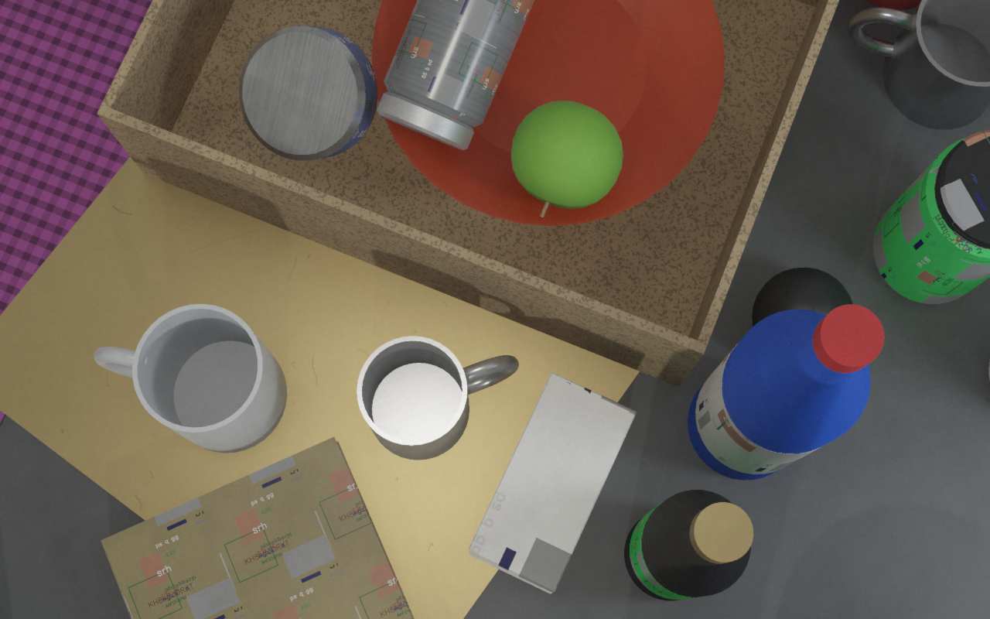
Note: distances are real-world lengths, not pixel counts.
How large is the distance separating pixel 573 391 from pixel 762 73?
11.28 inches

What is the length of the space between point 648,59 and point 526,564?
1.127ft

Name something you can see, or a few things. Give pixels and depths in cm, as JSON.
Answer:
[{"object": "bottle", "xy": [689, 546], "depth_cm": 75.1}, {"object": "can", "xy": [308, 93], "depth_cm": 90.9}]

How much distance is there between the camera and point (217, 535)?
92.7cm

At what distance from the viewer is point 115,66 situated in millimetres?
2005

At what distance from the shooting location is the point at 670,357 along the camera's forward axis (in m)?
0.897

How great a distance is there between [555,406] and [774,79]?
0.301 meters

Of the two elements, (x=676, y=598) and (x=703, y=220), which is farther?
(x=703, y=220)

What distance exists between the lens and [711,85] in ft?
3.089

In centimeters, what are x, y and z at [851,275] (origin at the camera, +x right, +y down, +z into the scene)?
(24.6, -2.4, 99.1)

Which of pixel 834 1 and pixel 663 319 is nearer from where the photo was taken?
pixel 834 1

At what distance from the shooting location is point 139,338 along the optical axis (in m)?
0.980

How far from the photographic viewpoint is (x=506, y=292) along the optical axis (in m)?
0.907

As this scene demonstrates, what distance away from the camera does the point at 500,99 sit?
0.951 meters

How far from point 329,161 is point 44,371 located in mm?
241

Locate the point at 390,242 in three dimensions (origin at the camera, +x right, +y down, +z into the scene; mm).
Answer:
(-66, -42, 905)

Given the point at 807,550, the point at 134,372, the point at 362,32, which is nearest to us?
the point at 134,372

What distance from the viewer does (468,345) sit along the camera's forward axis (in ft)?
3.211
